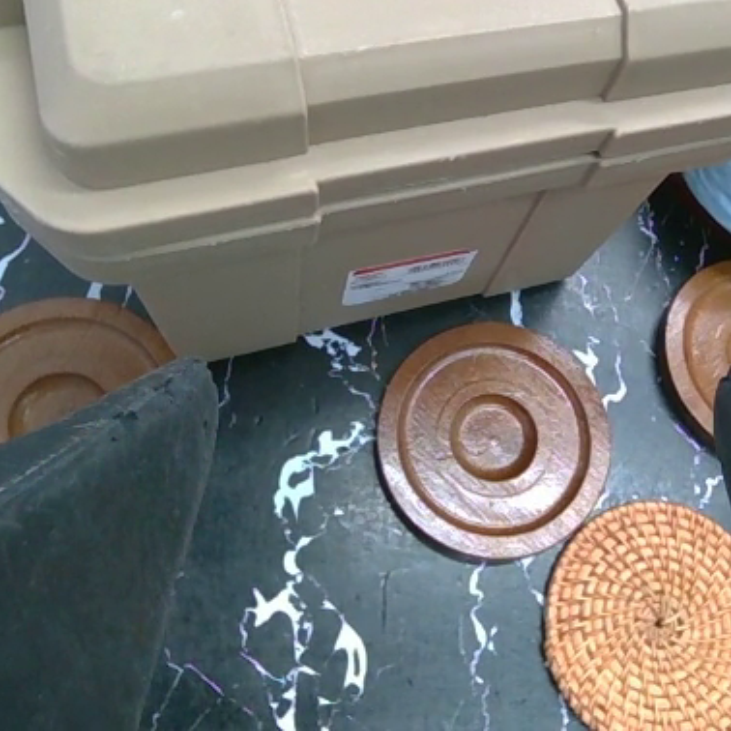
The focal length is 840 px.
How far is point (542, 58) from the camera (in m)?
0.221
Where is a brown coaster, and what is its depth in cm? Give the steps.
Pixel: (494, 432)
Endpoints: (494, 323), (494, 559)
Size in pixels = 559 - 323 = 236 px
Physical size ≈ 10.8 cm
Distance from the camera = focal length × physical size / size in pixels = 840 × 10.8 / 236 = 38.4 cm
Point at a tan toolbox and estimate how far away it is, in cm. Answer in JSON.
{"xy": [362, 35], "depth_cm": 20.7}
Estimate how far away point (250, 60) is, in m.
0.198
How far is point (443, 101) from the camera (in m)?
0.222
